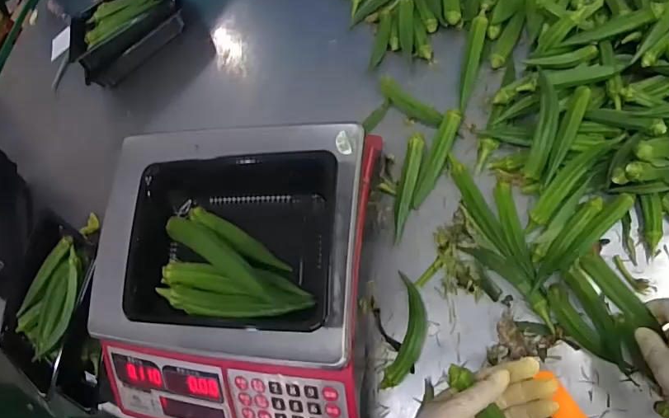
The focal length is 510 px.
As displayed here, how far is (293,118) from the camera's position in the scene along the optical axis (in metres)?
0.628

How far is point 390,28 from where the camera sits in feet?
2.005

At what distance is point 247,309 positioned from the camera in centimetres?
40.1

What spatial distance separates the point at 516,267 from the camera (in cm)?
46.6

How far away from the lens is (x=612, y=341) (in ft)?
1.344

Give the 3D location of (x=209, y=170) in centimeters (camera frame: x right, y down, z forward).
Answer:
(-13.1, -3.8, 50.7)

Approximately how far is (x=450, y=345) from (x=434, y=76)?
31.1 centimetres

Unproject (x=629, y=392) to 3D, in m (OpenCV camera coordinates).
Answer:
(0.269, 0.182, 0.400)

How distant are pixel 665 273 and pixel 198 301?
0.442 m

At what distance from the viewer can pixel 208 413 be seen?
1.582ft

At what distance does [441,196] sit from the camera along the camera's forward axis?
52.8 cm

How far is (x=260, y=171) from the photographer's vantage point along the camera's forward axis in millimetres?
491

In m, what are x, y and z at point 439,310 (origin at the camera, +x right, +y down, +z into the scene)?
(0.101, 0.101, 0.490)

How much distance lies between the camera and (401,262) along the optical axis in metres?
0.523

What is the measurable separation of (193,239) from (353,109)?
260 mm

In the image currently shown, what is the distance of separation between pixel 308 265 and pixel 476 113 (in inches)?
10.31
